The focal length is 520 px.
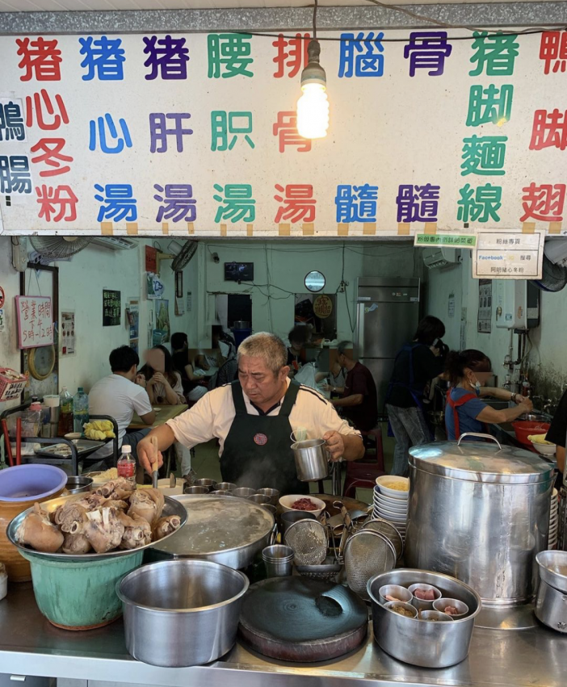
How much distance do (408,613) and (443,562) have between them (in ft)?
0.95

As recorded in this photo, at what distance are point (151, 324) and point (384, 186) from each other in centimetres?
608

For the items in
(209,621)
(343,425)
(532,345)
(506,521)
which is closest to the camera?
(209,621)

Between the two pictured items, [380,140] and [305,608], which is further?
[380,140]

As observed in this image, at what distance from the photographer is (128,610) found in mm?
1318

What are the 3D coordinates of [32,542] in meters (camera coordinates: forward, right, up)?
(1.42, -0.69, -0.55)

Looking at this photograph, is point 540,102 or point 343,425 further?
point 343,425

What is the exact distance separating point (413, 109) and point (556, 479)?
2.09 meters

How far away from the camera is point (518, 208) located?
2318 mm

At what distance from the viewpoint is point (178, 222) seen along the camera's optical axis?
8.02 feet

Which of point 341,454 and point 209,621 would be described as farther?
point 341,454

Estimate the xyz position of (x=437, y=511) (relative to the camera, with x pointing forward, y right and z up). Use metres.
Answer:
(1.62, 0.48, -0.53)

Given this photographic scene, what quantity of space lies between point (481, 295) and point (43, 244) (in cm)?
605

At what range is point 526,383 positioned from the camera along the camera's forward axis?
5625mm

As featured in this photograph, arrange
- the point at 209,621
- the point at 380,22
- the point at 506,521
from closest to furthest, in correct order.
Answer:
the point at 209,621 < the point at 506,521 < the point at 380,22

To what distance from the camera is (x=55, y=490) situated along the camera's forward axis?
184cm

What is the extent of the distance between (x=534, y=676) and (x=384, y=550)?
0.51 meters

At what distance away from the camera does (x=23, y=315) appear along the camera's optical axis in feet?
12.8

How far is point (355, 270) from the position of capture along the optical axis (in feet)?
34.3

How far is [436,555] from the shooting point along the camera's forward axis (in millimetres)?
1639

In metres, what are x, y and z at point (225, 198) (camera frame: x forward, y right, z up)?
(2.41, -0.27, 0.68)

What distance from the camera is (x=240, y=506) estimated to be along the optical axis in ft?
6.64

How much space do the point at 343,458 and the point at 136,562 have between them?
1.36 meters
